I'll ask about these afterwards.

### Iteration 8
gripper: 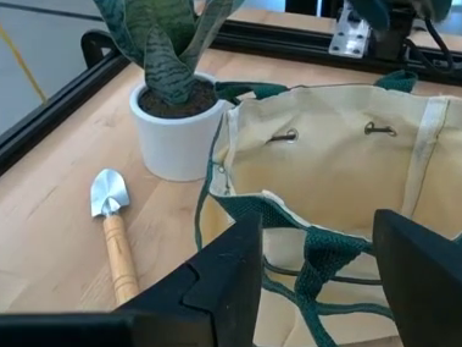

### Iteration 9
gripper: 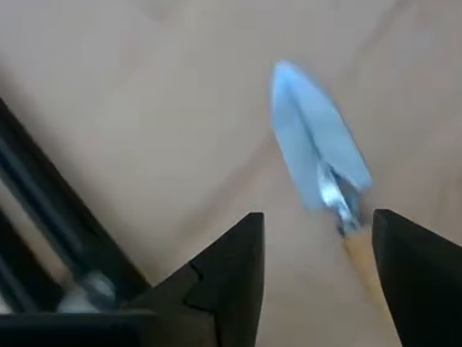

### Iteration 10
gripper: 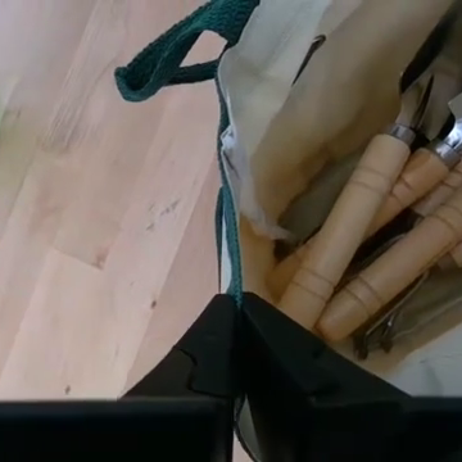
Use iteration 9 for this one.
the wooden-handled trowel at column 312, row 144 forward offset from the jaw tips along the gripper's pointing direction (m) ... 0.084
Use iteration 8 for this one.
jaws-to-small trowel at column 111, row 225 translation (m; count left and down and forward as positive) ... [+0.155, +0.116, +0.200]
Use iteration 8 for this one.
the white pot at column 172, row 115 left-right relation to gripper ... left
